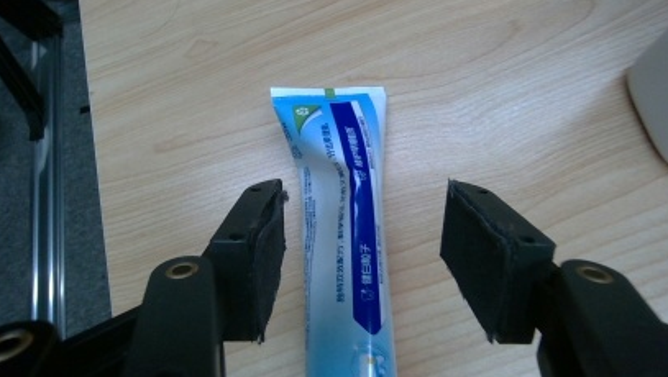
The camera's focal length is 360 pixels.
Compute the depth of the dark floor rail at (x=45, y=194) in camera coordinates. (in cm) Somewhere near 95.3 centimetres.
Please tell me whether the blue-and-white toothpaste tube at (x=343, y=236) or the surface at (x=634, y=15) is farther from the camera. The surface at (x=634, y=15) is the farther one.
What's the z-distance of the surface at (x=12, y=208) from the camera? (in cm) 95.8 centimetres.
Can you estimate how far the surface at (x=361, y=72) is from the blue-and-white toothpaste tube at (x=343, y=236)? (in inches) approx 4.0 inches
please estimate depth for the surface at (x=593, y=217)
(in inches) It's roughly 6.5 inches from the lens.
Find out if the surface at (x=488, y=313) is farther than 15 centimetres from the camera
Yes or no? No
